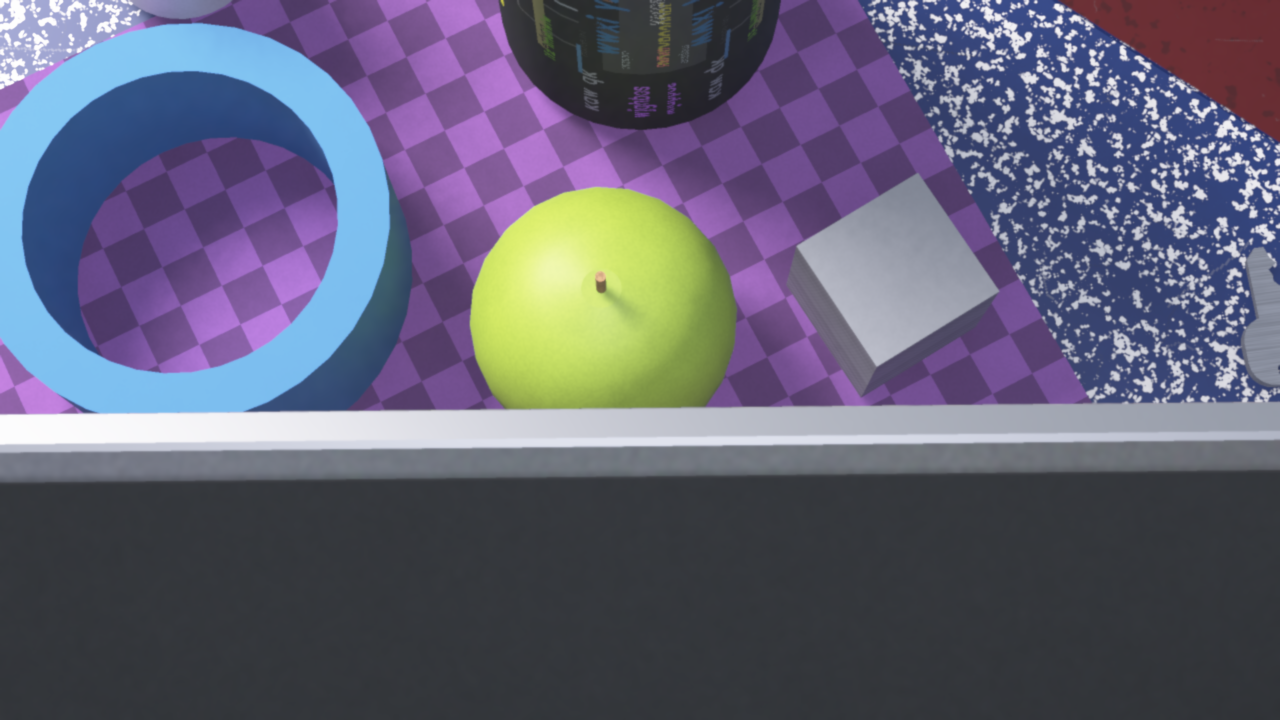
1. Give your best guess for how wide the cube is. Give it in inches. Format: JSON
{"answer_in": 1.8}
